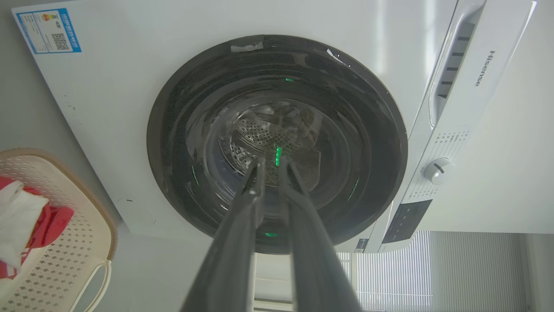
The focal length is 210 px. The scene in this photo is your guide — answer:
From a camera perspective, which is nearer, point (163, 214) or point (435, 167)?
point (435, 167)

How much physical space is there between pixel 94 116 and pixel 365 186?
1.932ft

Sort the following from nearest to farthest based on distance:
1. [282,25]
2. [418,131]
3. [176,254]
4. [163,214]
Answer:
[282,25]
[418,131]
[163,214]
[176,254]

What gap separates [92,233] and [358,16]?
0.63 m

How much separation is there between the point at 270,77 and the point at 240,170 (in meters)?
0.26

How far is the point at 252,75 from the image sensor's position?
341 millimetres

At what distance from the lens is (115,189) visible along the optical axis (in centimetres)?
55.1

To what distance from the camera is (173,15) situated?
329 mm

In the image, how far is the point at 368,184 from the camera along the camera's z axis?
1.409ft

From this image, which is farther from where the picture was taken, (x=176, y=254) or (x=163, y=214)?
(x=176, y=254)

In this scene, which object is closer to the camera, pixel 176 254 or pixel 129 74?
pixel 129 74

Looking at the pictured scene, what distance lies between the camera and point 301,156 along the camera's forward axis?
19.47 inches

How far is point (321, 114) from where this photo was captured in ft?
1.31

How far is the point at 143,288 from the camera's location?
2.324 feet

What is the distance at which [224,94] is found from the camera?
14.53 inches

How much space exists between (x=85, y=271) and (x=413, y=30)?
74.2 cm

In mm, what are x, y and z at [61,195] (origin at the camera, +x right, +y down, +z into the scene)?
(-392, 83, 367)

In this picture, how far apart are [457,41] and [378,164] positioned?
23.2 cm

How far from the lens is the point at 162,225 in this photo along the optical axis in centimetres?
60.5

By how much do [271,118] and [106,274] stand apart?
46.8 cm

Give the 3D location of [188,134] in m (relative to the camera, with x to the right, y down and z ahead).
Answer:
(-0.174, -0.030, 0.420)

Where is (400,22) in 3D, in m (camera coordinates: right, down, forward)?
(0.179, -0.184, 0.302)

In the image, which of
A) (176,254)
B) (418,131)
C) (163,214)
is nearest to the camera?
(418,131)
